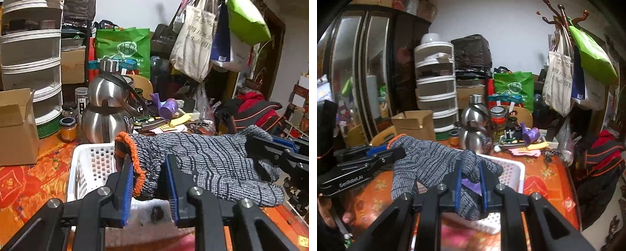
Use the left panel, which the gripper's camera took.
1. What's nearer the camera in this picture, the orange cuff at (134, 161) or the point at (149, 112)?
The orange cuff at (134, 161)
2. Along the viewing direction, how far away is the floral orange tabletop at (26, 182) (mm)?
340 millimeters
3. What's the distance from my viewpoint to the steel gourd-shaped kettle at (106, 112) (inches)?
17.8 inches
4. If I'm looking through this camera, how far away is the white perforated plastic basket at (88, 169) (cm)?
37.2 centimeters
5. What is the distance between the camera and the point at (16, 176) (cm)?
34.4 centimeters
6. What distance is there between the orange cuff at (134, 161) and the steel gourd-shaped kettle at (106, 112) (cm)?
36.4 centimeters
